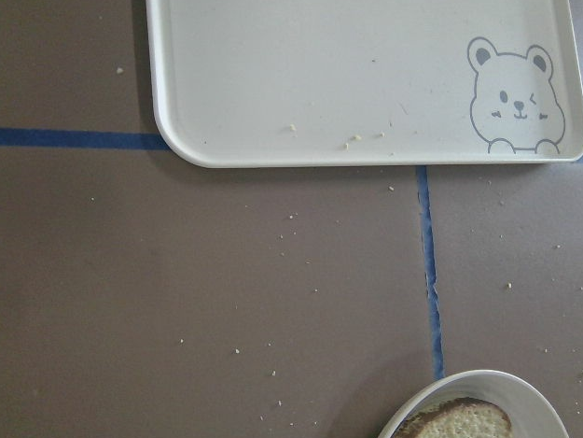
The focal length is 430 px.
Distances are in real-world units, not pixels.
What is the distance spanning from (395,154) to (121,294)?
21.3 centimetres

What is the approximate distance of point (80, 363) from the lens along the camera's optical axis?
0.233 metres

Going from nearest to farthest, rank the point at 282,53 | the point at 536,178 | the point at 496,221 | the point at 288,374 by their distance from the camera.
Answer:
the point at 288,374, the point at 282,53, the point at 496,221, the point at 536,178

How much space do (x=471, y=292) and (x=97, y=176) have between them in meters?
0.281

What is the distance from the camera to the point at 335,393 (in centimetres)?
28.8

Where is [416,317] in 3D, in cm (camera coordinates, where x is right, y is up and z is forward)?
(9.2, -7.2, 31.9)

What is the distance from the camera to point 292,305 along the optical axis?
0.283m

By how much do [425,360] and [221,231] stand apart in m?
0.178

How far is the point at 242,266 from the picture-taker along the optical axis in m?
0.273

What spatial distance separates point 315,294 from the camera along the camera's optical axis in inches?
11.43

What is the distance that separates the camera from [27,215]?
231 mm

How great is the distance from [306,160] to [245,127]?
0.149 ft

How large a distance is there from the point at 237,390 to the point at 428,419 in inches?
5.09

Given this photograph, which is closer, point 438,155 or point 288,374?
point 288,374

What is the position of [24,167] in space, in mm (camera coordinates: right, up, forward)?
(-143, 28, 233)

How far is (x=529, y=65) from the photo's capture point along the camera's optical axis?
39.2 centimetres

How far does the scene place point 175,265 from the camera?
0.258m

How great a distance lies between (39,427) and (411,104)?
1.046 ft

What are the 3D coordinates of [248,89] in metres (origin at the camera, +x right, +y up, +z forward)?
(-0.028, 0.085, 0.286)

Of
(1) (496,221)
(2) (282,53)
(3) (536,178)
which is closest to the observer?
(2) (282,53)

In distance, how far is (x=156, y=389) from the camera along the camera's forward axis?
247 millimetres

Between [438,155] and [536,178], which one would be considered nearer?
[438,155]

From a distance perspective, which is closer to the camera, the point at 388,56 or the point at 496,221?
the point at 388,56
